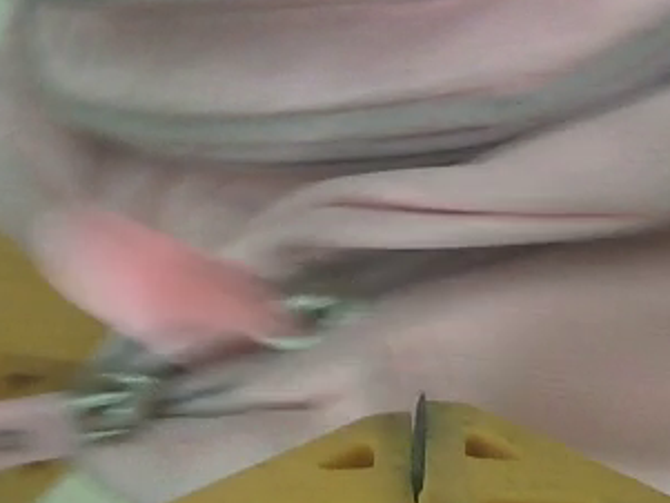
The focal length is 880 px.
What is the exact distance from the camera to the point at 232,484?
3.08 inches

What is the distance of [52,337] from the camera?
0.147 m

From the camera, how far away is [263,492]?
76mm

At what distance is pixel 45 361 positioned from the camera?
0.470 feet

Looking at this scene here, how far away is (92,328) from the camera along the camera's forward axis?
0.153m

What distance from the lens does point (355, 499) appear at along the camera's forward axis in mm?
75
